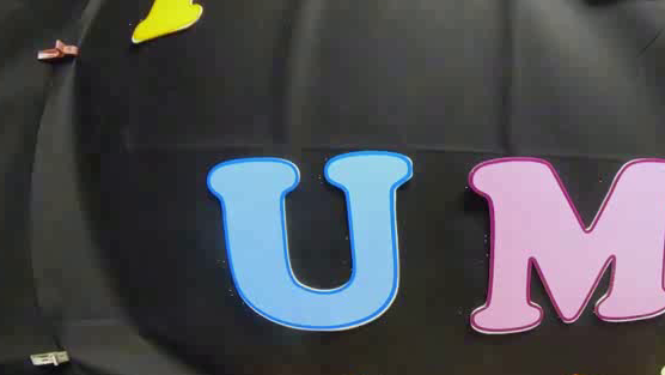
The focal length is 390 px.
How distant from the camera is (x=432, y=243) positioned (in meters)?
0.540

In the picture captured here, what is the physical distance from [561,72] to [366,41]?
0.313 m

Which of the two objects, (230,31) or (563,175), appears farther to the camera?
(230,31)

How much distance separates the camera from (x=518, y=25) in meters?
0.511

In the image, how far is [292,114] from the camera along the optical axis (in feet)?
1.956

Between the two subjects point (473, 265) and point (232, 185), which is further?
point (232, 185)

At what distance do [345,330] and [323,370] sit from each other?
0.366 feet

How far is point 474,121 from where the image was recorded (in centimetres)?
52.3

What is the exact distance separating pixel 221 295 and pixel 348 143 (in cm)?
36.1

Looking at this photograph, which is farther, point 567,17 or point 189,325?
point 189,325

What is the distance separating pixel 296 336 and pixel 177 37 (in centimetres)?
66.9

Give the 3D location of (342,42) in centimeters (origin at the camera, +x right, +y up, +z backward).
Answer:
(0.1, 26.4, -58.8)

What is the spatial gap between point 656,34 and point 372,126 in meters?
0.530

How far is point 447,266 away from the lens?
534mm

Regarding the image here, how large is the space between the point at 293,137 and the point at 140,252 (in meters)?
0.394

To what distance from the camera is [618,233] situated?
455mm

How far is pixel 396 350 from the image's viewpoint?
564 millimetres

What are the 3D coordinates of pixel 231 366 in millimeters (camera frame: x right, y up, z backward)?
(-222, -367, -651)

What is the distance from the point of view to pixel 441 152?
0.535m

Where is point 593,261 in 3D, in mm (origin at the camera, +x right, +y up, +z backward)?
(386, -127, -467)

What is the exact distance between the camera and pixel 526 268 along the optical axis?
49.9cm
